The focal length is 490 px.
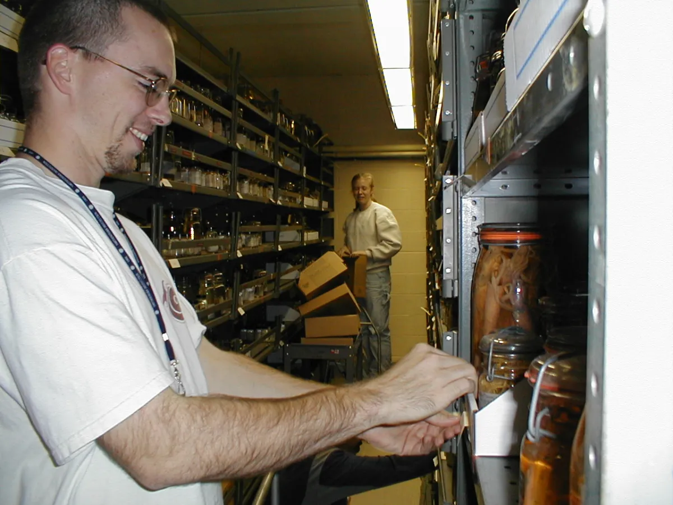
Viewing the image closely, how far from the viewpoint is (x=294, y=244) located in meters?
5.58

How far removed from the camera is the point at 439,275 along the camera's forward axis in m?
2.45

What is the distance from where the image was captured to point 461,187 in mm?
1336

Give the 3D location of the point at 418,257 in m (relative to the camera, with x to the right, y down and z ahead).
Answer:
(1.20, 0.08, 7.11)

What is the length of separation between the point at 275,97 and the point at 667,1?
508cm

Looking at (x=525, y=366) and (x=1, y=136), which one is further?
(x=1, y=136)

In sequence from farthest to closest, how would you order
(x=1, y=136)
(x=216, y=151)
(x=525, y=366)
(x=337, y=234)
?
(x=337, y=234), (x=216, y=151), (x=1, y=136), (x=525, y=366)

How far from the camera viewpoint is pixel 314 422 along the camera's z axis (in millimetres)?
906

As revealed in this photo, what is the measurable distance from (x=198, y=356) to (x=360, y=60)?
18.8 ft

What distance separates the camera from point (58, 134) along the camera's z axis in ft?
3.41

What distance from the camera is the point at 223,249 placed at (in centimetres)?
378

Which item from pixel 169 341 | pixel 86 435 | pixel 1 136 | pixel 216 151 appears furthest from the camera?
pixel 216 151

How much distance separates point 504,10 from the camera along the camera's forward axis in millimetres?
1342

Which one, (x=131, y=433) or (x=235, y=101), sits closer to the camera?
(x=131, y=433)

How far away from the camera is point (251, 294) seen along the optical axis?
4379 mm

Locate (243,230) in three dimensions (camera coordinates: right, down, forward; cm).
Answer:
(-80, -18, 415)

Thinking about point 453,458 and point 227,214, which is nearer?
point 453,458

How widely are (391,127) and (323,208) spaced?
1.58 metres

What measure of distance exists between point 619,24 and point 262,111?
15.8ft

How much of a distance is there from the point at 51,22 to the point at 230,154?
3151mm

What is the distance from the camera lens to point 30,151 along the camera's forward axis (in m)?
1.02

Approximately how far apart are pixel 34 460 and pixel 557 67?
3.47 ft

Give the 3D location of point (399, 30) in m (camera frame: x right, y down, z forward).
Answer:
(0.39, -1.37, 3.00)
